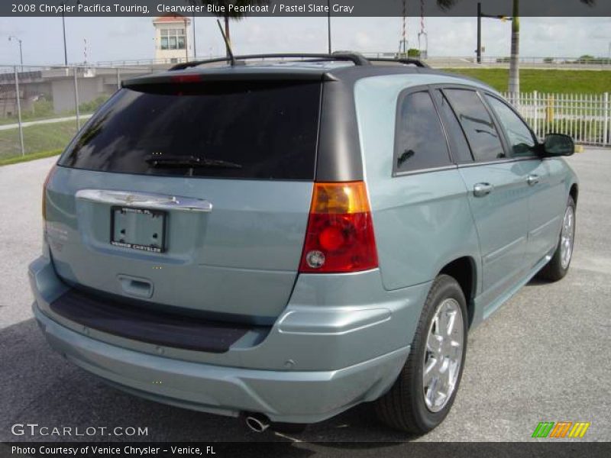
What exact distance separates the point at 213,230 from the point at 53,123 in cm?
1976

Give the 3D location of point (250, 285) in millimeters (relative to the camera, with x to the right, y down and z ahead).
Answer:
(-221, 231, 2699)

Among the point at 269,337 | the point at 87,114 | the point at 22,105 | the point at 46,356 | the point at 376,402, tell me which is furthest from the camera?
the point at 87,114

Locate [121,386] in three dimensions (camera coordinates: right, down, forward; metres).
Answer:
(-0.82, 0.70, 2.97)

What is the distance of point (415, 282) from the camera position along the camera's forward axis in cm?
294

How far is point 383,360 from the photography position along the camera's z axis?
280 centimetres

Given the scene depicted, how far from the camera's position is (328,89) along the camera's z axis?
285cm

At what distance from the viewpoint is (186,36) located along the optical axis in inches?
1684

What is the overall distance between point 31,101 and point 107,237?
20.2 m

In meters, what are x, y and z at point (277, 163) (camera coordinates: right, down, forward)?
(-0.11, -0.27, 2.74)

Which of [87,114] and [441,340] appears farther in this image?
[87,114]

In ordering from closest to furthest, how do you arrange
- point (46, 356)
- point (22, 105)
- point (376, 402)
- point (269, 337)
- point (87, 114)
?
1. point (269, 337)
2. point (376, 402)
3. point (46, 356)
4. point (22, 105)
5. point (87, 114)

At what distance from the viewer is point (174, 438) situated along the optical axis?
3.28 meters

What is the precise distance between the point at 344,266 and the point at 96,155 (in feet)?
4.66

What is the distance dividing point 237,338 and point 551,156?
318 cm

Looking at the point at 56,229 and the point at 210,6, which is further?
the point at 210,6

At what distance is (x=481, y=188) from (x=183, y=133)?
5.40 feet

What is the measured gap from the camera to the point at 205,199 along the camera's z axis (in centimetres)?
275

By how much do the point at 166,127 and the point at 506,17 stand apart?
2371 centimetres

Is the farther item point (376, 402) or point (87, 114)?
point (87, 114)

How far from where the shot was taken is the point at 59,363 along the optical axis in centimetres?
412

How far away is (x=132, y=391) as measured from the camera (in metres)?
2.94

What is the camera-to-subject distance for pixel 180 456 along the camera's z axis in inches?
123
